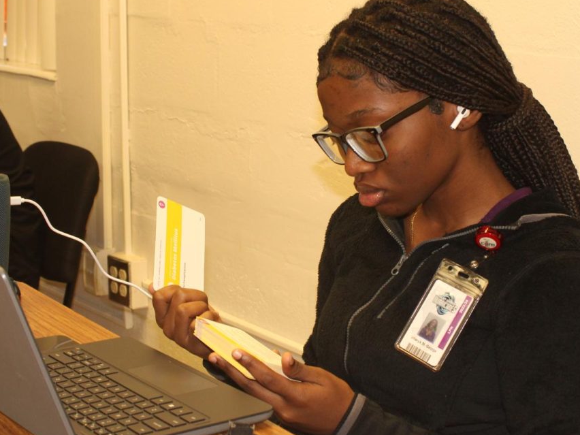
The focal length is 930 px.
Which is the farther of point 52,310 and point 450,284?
point 52,310

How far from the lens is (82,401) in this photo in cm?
115

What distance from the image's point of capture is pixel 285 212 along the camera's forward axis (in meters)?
2.40

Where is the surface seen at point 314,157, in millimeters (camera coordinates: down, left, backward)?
(-146, -59, -2284)

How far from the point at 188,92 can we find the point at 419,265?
150 cm

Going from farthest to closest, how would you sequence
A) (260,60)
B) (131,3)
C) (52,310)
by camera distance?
(131,3), (260,60), (52,310)

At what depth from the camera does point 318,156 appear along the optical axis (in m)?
2.27

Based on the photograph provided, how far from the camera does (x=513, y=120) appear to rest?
1295 mm

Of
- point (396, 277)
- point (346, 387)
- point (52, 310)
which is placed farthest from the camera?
point (52, 310)

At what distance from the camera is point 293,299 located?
2.43 metres

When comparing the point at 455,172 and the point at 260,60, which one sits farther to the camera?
the point at 260,60

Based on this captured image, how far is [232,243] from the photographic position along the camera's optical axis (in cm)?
262

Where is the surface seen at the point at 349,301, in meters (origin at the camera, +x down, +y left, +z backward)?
(0.13, -0.09, -1.42)

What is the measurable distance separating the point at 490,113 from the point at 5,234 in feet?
2.82

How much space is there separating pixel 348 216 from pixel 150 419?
594 mm

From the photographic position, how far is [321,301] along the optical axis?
1.59 m

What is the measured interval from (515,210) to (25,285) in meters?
0.98

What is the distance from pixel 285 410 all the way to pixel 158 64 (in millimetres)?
1847

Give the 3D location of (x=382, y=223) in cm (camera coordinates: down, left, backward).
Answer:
(1, -14, -146)

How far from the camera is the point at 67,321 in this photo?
5.09 feet

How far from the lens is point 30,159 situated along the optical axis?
2.93 meters

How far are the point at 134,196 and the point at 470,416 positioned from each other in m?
1.98
